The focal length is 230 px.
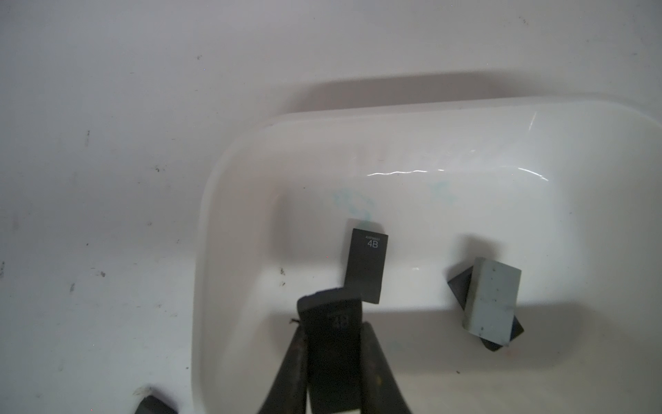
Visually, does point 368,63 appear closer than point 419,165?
No

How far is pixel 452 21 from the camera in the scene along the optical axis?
205 millimetres

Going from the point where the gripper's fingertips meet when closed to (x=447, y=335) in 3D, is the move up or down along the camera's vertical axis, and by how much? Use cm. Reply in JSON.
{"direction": "down", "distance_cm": 3.5}

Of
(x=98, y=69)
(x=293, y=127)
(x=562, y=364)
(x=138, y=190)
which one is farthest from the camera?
(x=98, y=69)

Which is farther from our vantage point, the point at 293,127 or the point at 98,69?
the point at 98,69

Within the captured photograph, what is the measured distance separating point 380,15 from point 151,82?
215mm

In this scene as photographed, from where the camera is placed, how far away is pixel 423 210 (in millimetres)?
173

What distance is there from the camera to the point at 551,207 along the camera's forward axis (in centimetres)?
16.7

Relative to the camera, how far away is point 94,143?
0.664ft

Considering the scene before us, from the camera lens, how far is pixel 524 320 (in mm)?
157

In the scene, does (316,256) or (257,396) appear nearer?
(257,396)

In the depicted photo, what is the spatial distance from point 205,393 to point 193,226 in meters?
0.115

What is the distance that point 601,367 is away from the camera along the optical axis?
0.491ft

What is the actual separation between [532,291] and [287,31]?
275 millimetres

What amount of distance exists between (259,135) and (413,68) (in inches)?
5.95

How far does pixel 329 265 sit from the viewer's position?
17.0cm

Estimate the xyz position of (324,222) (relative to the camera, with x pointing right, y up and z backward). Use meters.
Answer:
(-0.003, -0.014, -0.175)

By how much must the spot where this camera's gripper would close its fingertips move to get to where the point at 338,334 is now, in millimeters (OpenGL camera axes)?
(3, 4, 9)

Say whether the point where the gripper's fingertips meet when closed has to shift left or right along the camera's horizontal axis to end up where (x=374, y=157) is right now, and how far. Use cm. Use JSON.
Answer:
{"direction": "right", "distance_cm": 3.1}

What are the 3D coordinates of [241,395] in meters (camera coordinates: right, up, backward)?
(-0.046, -0.094, -0.121)

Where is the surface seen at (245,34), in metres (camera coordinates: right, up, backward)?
(-0.078, 0.145, -0.214)

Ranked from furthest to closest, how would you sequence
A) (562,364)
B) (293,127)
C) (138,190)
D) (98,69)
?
(98,69) > (138,190) > (562,364) > (293,127)

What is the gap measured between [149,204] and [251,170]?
0.114 meters

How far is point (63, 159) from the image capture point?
201 millimetres

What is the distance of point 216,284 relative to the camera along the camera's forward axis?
12.0cm

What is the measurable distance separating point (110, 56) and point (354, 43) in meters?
0.228

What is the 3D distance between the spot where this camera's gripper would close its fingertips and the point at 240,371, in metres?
0.070
